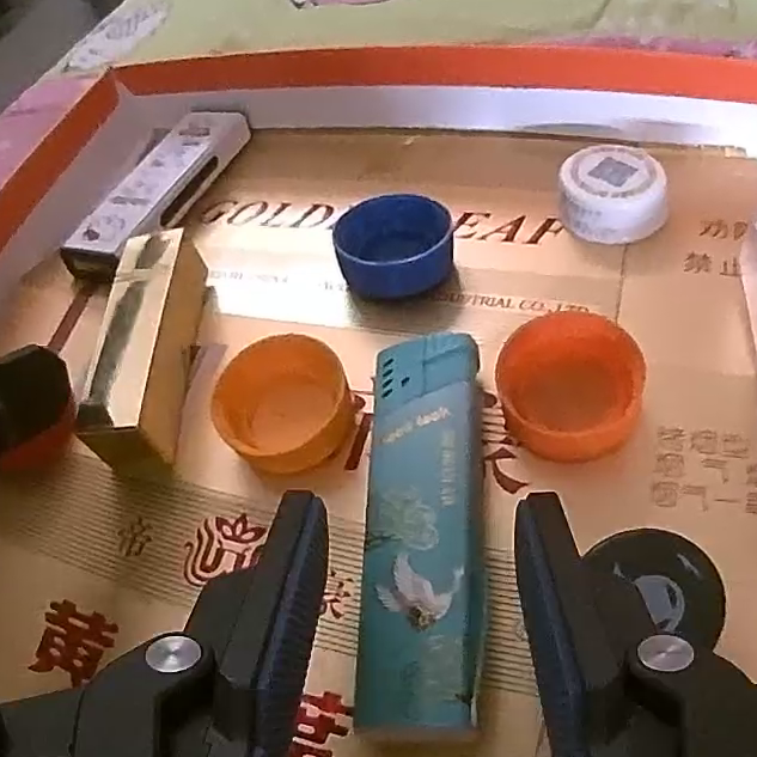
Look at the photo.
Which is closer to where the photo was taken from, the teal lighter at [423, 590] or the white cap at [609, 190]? The teal lighter, it seems.
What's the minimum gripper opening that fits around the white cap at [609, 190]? 0.028 m or so.
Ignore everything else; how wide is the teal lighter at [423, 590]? 0.021 m wide.
